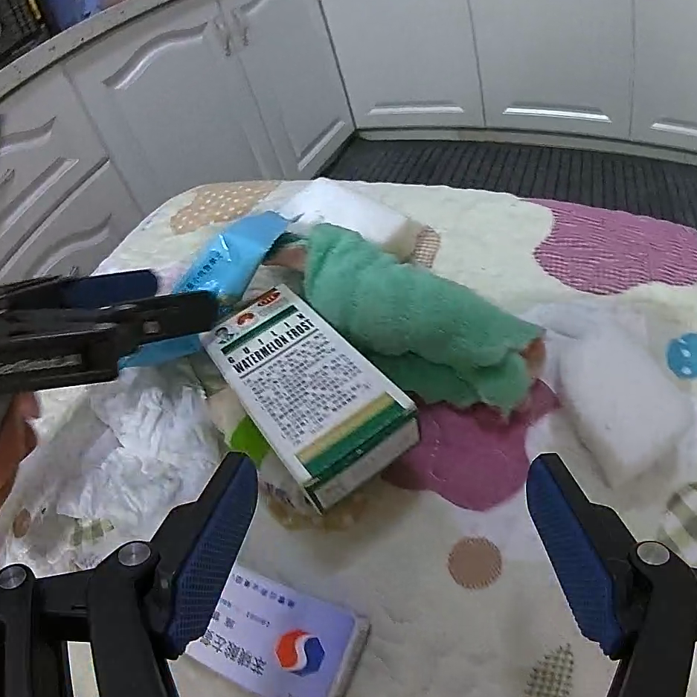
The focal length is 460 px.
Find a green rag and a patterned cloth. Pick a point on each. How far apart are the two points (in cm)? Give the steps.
Green rag: at (419, 313), depth ≈ 18.8 cm
Patterned cloth: at (490, 633), depth ≈ 14.1 cm
Difference in the image plane ≈ 12.1 cm
Depth difference = 18.8 - 14.1 = 4.7 cm
Total distance = √(difference in the image plane² + depth difference²) = √(12.1² + 4.7²) = 13.0 cm
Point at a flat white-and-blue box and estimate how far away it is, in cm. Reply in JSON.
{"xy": [291, 641], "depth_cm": 13.6}
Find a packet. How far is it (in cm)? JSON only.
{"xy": [231, 254], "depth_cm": 20.6}
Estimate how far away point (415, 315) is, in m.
0.189
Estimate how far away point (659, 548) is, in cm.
7.0
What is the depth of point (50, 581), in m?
0.063
